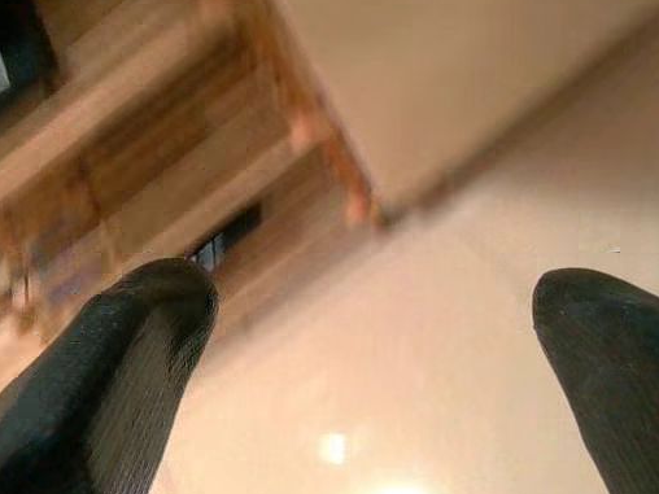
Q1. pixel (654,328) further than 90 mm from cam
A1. No.

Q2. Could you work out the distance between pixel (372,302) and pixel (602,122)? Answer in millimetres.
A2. 470 mm.

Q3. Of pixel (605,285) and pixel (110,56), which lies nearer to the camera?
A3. Pixel (605,285).

